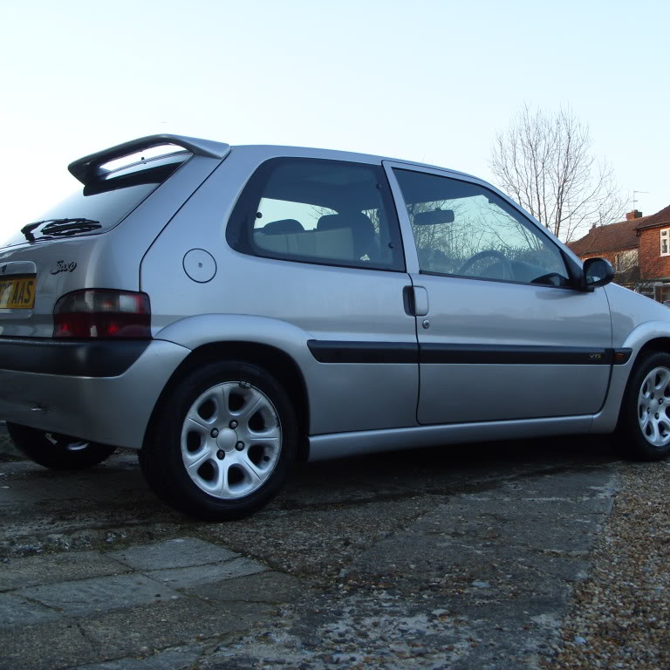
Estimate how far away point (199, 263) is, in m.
2.89
